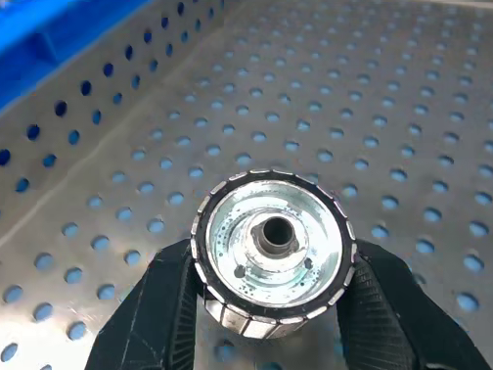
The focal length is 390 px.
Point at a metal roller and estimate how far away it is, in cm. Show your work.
Position in the image: (274, 239)
Edge pixels: (197, 270), (352, 232)
Size in the image = √((352 - 197)² + (270 - 232)²) = 160 px
Physical size ≈ 3.6 cm
Depth = focal length × physical size / size in the image = 390 × 3.6 / 160 = 8.8 cm
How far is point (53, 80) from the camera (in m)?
0.147
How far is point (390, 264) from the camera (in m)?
0.081
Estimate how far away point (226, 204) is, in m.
0.094
